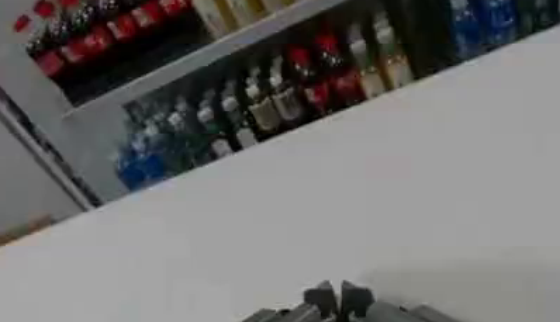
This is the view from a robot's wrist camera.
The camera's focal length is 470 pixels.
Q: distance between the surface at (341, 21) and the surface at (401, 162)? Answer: ~101.8 cm
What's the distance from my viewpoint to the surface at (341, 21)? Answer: ~125.4 cm
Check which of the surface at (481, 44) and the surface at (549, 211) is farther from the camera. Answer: the surface at (481, 44)
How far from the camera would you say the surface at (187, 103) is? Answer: ~134.1 cm
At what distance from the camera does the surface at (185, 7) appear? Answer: ~113.9 cm
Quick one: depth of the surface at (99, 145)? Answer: ~139.6 cm
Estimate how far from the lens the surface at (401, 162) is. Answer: ~30.8 cm
